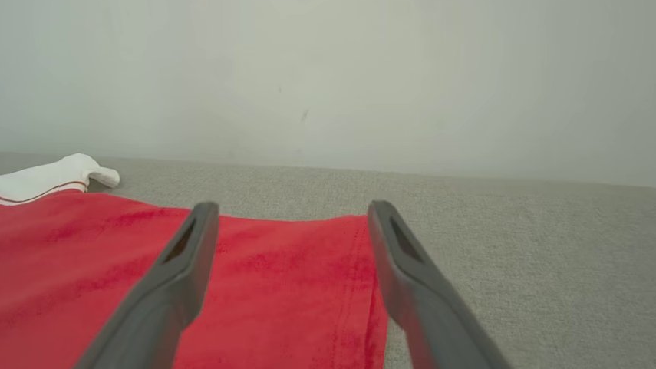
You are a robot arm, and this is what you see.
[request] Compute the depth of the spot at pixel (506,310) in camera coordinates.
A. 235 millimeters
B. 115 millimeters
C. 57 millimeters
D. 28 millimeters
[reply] A. 235 millimeters
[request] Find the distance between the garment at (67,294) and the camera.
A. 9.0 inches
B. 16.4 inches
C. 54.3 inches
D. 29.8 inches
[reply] A. 9.0 inches
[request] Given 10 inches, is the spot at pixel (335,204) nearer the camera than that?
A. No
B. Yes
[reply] A. No
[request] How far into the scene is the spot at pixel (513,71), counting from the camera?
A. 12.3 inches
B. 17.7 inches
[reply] B. 17.7 inches
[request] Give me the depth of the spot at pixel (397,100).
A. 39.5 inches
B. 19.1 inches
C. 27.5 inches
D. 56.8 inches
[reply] B. 19.1 inches
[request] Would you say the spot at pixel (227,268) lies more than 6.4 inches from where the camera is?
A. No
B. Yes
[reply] B. Yes
